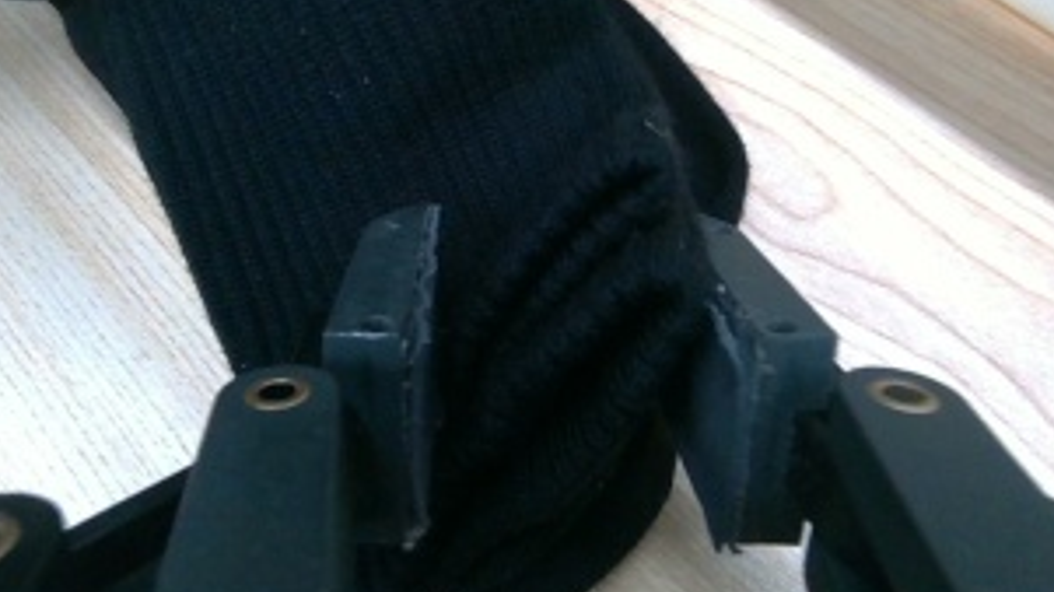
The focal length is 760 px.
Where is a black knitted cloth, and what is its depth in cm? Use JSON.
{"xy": [365, 54], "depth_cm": 9.5}
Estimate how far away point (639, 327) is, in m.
0.082
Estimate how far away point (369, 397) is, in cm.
7.1
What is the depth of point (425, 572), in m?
0.087
